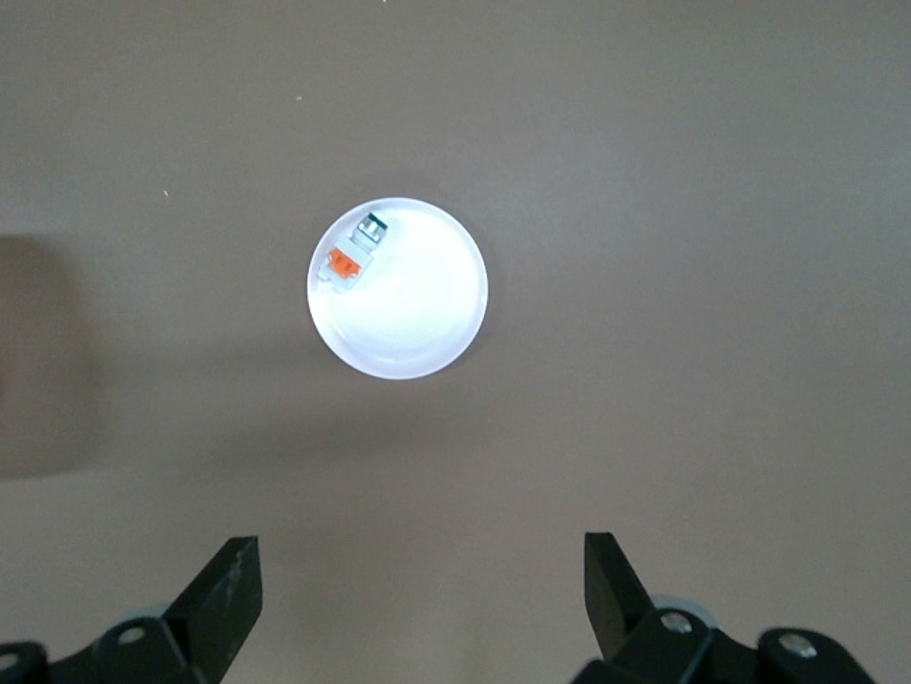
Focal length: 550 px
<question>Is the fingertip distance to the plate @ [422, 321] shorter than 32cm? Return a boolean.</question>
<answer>False</answer>
